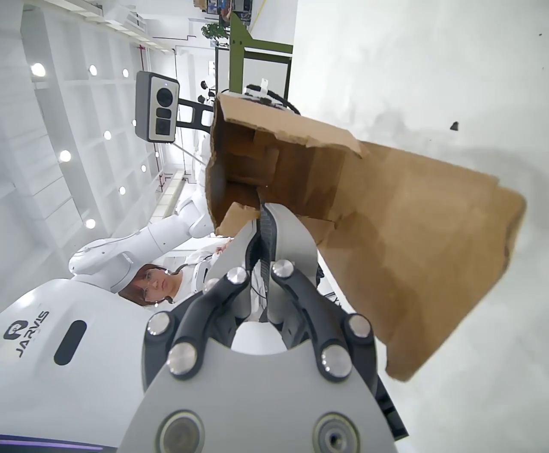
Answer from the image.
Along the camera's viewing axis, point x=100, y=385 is 10 inches out.
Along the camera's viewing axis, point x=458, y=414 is 6 inches out.
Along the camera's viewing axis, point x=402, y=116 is 9 inches out.
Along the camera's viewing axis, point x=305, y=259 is 4 inches out.
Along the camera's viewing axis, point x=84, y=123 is 147 inches out.
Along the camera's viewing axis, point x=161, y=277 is 37 inches out.
